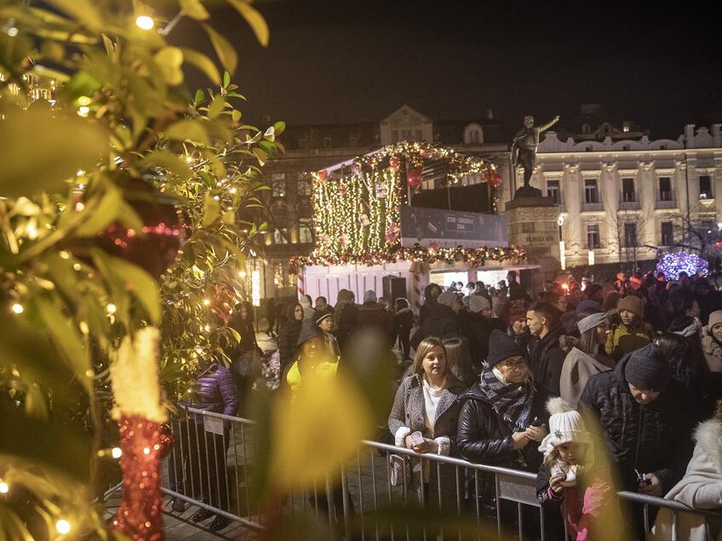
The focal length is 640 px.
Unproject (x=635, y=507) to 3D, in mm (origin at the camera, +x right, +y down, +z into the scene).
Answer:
(1580, 1367, 3727)

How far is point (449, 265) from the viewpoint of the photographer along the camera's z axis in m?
16.5

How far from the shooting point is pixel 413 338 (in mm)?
9982

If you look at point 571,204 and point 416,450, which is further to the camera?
point 571,204

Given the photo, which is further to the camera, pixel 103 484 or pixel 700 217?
pixel 700 217

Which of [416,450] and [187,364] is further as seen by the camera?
[416,450]

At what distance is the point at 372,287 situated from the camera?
59.9 ft

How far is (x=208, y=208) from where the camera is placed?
1.01 m

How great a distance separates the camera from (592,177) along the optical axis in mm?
55069

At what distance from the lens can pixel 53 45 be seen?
2.56 ft

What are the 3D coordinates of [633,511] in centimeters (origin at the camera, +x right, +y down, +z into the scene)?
(144, 128, 342)

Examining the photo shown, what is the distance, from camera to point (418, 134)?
51.7 m

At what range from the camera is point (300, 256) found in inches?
754

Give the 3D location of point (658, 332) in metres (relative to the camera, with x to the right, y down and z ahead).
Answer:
(3.32, 0.69, 7.24)

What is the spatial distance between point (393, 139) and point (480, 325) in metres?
43.8

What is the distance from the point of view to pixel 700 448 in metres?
3.49

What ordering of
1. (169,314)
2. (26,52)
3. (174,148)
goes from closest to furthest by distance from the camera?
(26,52) < (174,148) < (169,314)

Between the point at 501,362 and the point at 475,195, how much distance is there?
15162 mm

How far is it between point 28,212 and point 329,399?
2.14 feet

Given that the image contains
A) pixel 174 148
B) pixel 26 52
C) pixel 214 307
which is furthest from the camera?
pixel 214 307

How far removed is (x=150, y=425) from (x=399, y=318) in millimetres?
11325

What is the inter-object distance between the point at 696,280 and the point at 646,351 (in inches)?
355

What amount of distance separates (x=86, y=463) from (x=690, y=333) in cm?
710
